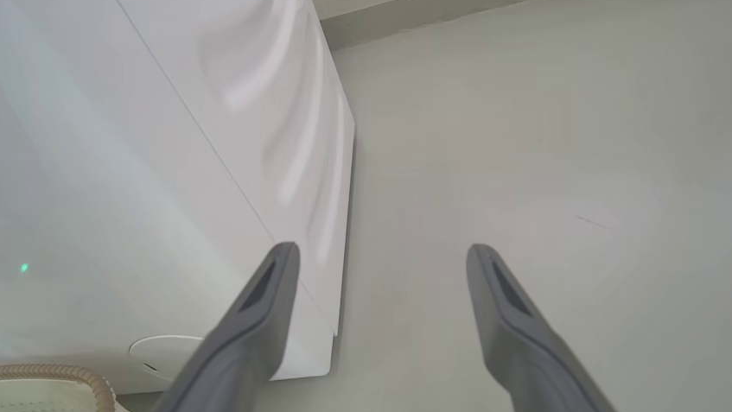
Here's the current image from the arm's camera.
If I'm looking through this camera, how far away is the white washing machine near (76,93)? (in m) The depth is 0.192 m.
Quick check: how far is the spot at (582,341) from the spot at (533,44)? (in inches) Roughly 23.2 in in a straight line.
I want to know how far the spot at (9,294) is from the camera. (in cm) The camera is 31.3 cm from the spot at (9,294).
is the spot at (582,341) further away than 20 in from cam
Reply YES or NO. NO
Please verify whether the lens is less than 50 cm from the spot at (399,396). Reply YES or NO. YES
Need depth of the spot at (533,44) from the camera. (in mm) 784 mm from the camera.
